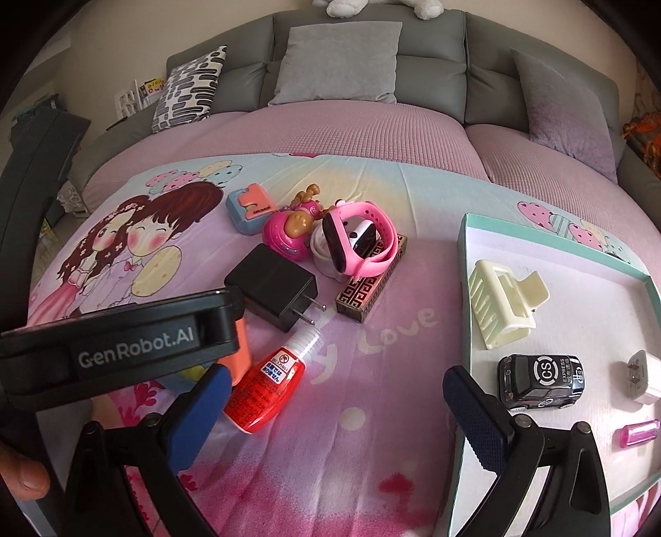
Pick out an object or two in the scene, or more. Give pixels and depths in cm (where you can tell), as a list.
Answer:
- teal-rimmed tray (463, 264): 15.8 cm
- cream hair clip (503, 306): 12.3 cm
- sofa (352, 132): 40.5 cm
- black toy car (541, 382): 9.5 cm
- glue bottle (268, 379): 12.9 cm
- white plug (641, 376)

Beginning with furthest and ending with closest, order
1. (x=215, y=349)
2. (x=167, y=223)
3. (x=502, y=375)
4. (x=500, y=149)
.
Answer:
(x=500, y=149) → (x=167, y=223) → (x=502, y=375) → (x=215, y=349)

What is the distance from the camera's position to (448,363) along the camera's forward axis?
0.14 meters

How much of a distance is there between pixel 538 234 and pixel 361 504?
0.24 meters

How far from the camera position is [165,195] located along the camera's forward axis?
0.969 feet

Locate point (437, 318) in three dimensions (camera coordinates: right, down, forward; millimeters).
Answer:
(69, 18, 161)

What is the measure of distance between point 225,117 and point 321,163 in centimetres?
79.6

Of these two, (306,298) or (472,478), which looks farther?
(306,298)

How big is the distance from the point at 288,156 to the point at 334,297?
0.894ft

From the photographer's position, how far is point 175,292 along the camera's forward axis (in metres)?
0.19

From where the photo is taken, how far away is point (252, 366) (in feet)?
0.47

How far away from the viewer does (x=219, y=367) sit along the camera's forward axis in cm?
9.8

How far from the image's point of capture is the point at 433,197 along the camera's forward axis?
245mm

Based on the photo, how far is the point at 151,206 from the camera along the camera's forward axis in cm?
28.0

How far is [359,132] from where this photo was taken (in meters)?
0.40

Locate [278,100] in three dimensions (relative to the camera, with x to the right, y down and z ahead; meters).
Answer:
(-0.180, -0.610, 0.627)

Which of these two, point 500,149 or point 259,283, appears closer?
point 259,283

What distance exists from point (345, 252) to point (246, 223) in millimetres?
112
